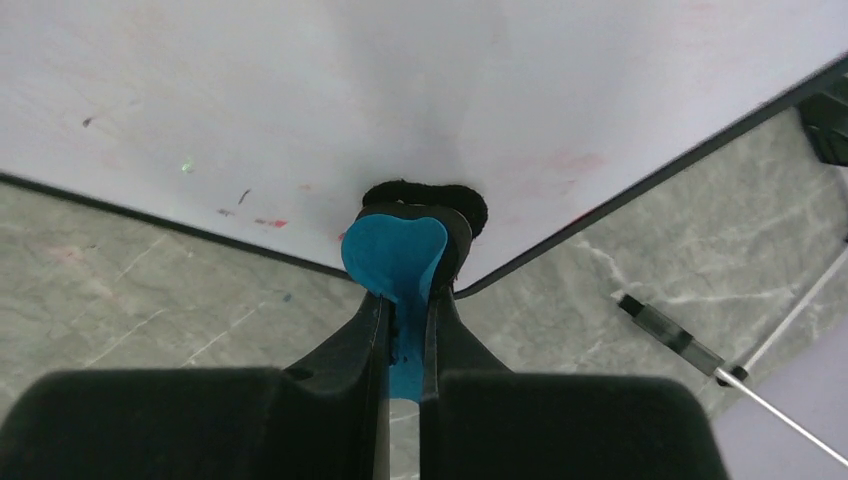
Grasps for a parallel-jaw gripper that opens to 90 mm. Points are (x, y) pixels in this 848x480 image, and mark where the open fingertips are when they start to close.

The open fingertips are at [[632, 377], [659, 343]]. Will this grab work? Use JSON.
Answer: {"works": false, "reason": "finger_hits_object"}

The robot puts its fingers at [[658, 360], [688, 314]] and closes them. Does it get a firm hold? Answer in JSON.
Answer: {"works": true}

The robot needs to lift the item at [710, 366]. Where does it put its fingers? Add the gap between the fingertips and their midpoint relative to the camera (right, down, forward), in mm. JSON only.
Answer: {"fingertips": [[636, 346], [672, 301]], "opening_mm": 35, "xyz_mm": [134, 52, 259]}

